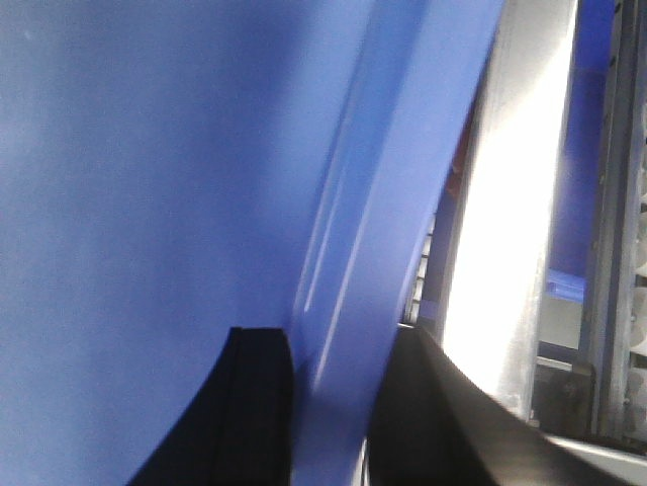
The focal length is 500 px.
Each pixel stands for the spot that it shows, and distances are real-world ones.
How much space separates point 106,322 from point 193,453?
4.00 inches

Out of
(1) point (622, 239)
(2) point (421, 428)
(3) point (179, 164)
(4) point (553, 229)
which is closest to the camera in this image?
(2) point (421, 428)

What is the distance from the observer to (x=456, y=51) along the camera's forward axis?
9.2 cm

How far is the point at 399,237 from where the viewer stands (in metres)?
0.095

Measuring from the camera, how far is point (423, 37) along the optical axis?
0.306ft

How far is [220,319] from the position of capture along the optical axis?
6.20 inches

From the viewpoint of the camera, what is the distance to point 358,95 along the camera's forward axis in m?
0.152

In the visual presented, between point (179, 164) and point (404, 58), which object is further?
point (179, 164)

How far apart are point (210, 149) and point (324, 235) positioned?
0.144 feet

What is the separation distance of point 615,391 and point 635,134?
0.150 m

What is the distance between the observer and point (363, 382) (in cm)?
9.5

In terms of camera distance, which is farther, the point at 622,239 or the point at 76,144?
the point at 622,239

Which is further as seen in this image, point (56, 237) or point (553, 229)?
point (553, 229)

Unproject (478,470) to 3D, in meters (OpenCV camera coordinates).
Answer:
(0.019, 0.031, 0.063)

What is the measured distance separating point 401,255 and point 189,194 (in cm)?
8.3

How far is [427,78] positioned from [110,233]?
11.0 cm

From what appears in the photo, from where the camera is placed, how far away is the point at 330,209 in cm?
15.4

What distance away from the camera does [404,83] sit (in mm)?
95

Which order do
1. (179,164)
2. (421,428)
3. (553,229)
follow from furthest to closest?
(553,229) → (179,164) → (421,428)

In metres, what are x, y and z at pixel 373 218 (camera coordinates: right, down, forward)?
(0.010, -0.002, 0.095)

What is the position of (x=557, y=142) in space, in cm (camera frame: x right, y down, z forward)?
(10.7, -3.8, 22.9)

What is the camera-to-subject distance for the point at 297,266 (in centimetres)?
16.0
